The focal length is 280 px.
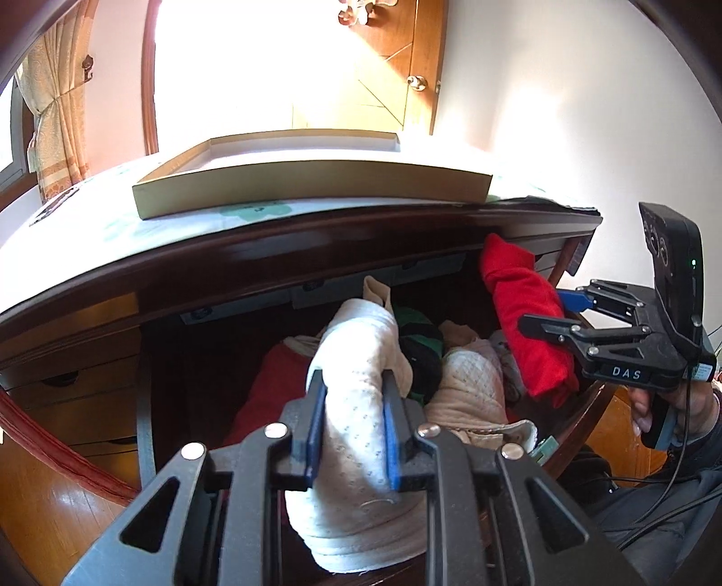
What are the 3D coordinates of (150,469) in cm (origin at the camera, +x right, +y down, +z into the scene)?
(-11.8, 9.4, 10.7)

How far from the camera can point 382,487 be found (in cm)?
7.7

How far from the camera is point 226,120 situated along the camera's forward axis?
2.996ft

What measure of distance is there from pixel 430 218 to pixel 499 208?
0.092m

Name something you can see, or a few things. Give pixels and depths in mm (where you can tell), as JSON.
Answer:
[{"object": "open dark wooden drawer", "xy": [145, 406]}, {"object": "white dotted roll", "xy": [357, 334], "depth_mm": 117}, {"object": "red roll", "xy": [524, 289], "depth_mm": 177}, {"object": "shallow cardboard tray", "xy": [312, 180], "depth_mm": 174}]

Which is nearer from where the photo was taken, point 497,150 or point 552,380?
point 552,380

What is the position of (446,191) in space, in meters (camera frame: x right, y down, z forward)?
(0.074, -0.094, 0.199)

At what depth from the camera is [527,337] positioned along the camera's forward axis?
0.162m

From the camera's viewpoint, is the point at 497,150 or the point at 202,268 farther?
the point at 497,150

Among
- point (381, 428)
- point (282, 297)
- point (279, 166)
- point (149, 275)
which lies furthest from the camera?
point (282, 297)

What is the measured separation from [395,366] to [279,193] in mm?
138

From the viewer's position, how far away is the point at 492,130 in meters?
0.775

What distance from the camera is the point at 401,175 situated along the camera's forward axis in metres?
0.183

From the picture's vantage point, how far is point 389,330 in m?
0.126

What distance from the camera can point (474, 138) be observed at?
0.830 metres

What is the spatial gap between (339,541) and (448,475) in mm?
52

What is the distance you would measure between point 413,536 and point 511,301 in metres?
0.168

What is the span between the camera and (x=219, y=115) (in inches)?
34.54
